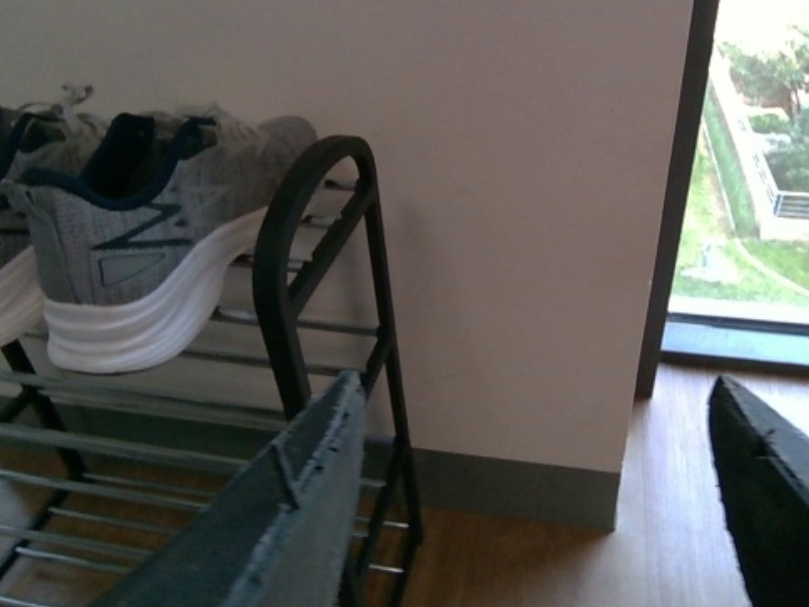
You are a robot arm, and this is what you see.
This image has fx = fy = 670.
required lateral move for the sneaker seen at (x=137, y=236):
Left
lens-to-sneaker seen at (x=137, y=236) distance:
34.3 centimetres
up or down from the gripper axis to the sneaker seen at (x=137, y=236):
Down
